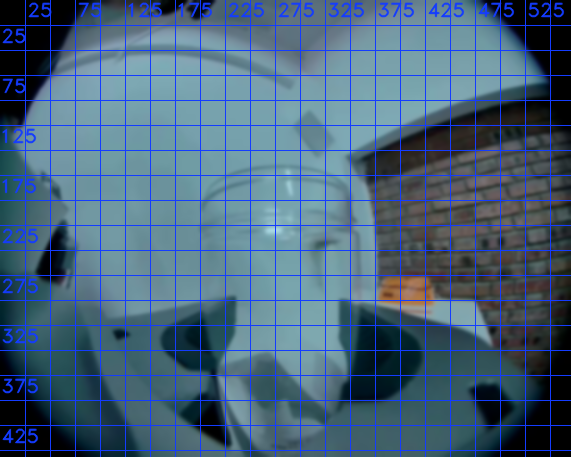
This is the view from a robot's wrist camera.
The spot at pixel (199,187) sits 39.0 centimetres from the camera.
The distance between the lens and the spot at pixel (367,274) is 57.1 centimetres.
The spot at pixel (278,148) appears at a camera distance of 58.1 centimetres.
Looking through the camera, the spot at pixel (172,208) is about 33.9 centimetres away.
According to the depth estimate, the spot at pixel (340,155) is 59.4 centimetres from the camera.
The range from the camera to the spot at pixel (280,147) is 59.1 centimetres.
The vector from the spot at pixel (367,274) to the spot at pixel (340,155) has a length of 59.4 centimetres.
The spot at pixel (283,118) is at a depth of 63.2 centimetres.
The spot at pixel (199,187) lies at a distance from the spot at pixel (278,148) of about 39.6 centimetres.
